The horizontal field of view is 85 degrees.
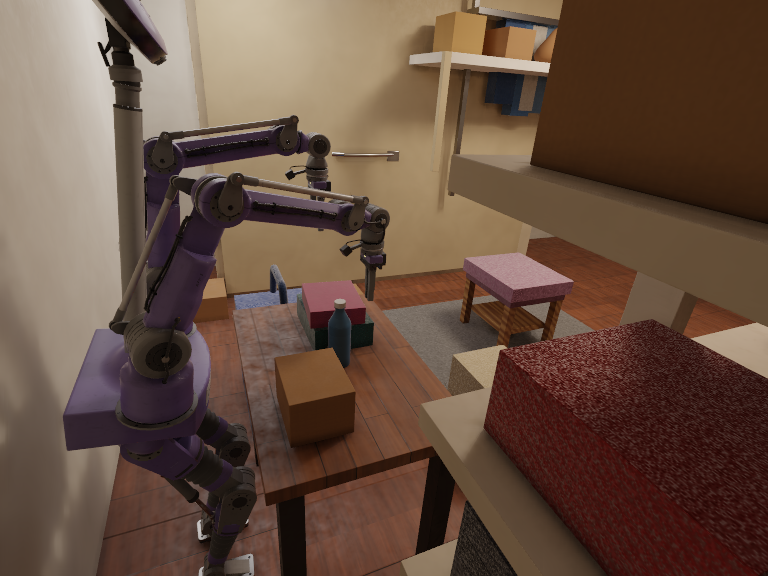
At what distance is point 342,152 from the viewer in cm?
309.7

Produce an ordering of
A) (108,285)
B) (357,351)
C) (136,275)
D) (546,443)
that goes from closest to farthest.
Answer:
(546,443) → (136,275) → (357,351) → (108,285)

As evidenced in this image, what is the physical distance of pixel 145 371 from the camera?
0.859 meters

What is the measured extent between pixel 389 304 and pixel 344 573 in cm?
206.8

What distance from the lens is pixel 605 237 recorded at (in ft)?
1.205

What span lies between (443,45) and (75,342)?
2.721 metres

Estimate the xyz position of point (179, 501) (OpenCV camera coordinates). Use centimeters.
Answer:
(-81.5, 85.1, 166.0)

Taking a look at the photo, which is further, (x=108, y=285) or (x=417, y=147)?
(x=417, y=147)

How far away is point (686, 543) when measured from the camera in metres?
0.408

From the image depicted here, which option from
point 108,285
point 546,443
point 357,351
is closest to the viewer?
point 546,443

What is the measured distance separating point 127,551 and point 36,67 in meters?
1.704

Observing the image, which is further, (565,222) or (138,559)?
(138,559)

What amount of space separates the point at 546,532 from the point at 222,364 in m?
2.267

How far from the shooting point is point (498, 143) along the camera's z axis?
3.580 metres

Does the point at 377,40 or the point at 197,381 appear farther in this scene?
the point at 377,40

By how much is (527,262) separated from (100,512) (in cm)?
266.5

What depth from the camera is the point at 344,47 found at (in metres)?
2.810

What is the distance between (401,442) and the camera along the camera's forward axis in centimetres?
103.3

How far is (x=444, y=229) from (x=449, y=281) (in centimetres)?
47.5

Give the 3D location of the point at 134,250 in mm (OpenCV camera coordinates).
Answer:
(-572, -86, 955)

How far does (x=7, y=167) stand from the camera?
1.115 metres

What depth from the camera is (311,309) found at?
1.314 m

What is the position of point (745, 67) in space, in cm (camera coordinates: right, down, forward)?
(26.9, -16.4, 31.0)
